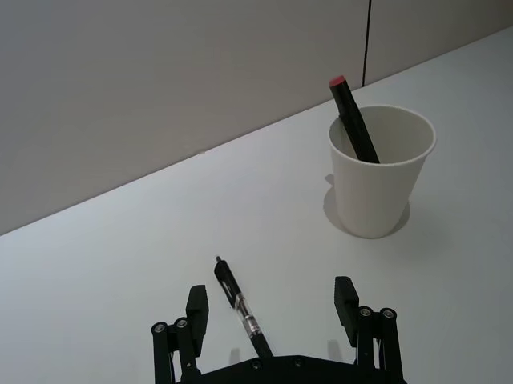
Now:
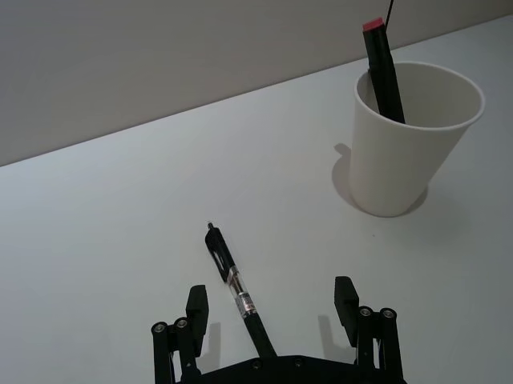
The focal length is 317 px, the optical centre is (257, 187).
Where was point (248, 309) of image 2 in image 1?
[253, 330]
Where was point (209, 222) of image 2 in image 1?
[217, 256]
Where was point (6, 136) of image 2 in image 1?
[39, 193]
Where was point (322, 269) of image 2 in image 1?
[318, 290]
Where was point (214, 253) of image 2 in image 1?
[222, 282]
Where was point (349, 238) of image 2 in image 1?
[341, 260]
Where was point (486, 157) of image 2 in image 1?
[464, 175]
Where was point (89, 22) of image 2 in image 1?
[105, 93]
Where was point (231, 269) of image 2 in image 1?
[237, 295]
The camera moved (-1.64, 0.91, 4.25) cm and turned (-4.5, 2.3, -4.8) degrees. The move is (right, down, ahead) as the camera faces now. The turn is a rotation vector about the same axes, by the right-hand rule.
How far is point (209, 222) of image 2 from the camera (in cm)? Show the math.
In image 1: (217, 256)
Lens distortion: small
Without the rotation = (217, 256) rotated by (4.5, -2.3, 4.8) degrees = (200, 227)
Shift in x = 200 - 209 = -9 px, too small to triangulate
Depth by eye ≈ 29.3 cm
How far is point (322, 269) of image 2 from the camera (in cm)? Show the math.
In image 1: (318, 290)
Lens distortion: small
Without the rotation = (318, 290) rotated by (4.5, -2.3, 4.8) degrees = (296, 267)
Shift in x = 296 - 322 = -26 px
Pixels from centre = 296 - 257 = 39 px
Depth = (focal length * move right - pixels from centre * move ahead) / shift = (317 * (-1.64) - 39 * 4.25) / (-26) = (-519.88 - 165.75) / (-26) = -685.63 / (-26) = 26.4 cm
